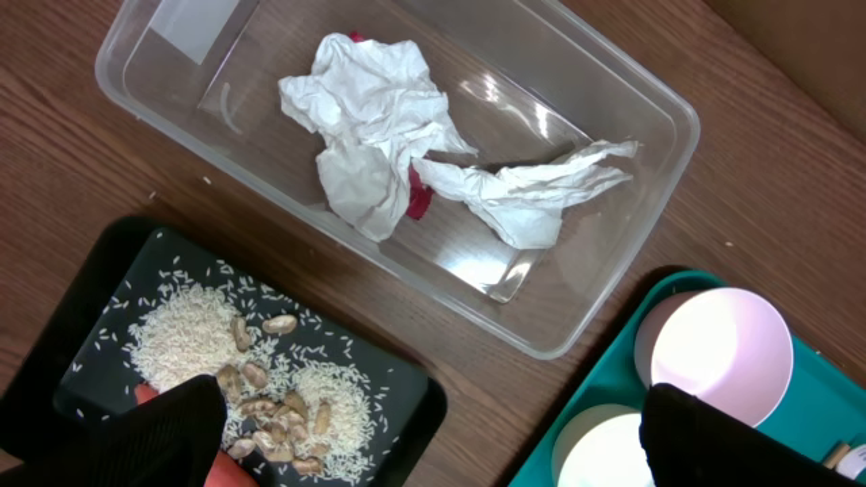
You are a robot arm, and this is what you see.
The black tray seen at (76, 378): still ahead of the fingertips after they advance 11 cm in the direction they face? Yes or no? Yes
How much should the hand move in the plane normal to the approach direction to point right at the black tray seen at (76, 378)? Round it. Left: 27 cm and down: 16 cm
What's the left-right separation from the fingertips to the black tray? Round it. Left: 27 cm
